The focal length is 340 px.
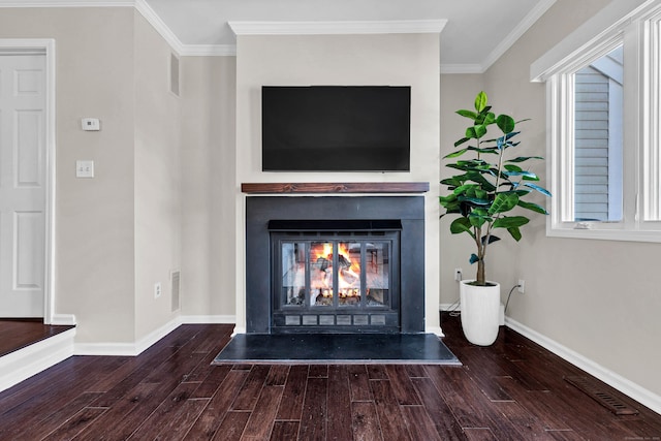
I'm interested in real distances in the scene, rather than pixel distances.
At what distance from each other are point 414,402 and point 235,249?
1.97 meters

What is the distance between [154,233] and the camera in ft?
9.04

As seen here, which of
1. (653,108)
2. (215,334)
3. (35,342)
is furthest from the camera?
(215,334)

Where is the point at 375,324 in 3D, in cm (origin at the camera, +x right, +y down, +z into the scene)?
(37, 87, 282)

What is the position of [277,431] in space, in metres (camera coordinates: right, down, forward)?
(-0.25, 0.98, 1.57)

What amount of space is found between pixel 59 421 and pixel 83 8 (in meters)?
2.68

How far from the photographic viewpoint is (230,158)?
10.6ft

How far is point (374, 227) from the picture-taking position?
281 centimetres

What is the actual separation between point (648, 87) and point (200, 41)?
3.31 metres

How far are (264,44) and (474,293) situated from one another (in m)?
2.62

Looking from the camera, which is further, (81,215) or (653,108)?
(81,215)

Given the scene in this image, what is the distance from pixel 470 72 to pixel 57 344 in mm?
4276

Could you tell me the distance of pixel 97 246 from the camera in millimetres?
2459

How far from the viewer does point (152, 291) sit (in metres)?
2.72

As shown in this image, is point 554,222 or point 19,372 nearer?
point 19,372

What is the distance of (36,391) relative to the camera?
1.93m

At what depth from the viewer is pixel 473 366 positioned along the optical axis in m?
2.25

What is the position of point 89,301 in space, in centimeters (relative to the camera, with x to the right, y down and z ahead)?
(-175, 58, 246)

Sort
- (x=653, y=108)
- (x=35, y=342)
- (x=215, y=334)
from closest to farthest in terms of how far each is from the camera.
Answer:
(x=653, y=108), (x=35, y=342), (x=215, y=334)

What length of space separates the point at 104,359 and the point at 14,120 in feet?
6.21

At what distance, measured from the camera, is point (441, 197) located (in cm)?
265

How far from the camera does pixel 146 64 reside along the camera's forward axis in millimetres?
2658
